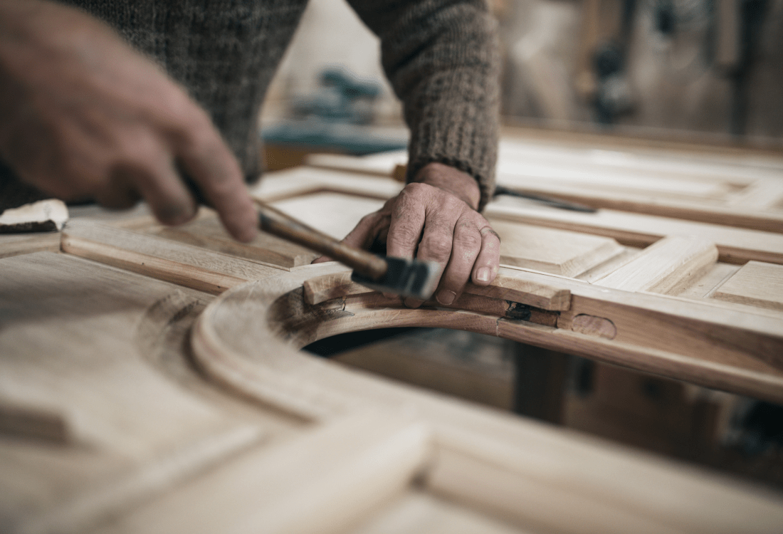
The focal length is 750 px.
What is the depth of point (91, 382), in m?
0.434
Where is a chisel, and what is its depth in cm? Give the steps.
Location: (350, 256)
Endpoints: (186, 181), (435, 289)
Span in the image = √((435 - 186)² + (289 - 181)²) = 271 px
Actual span ≈ 19.9 cm
Distance from the camera = focal length · actual span / span in the image = 750 · 19.9 / 271 = 55.1 cm
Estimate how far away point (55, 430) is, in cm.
39.8
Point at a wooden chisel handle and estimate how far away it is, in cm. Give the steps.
Location: (307, 237)
Endpoints: (180, 173), (385, 272)
Span in the image = √((385 - 180)² + (272 - 173)²) = 228 px
Actual span ≈ 16.2 cm
Distance from the camera = focal length · actual span / span in the image = 750 · 16.2 / 228 = 53.3 cm
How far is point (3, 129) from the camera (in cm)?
45.2
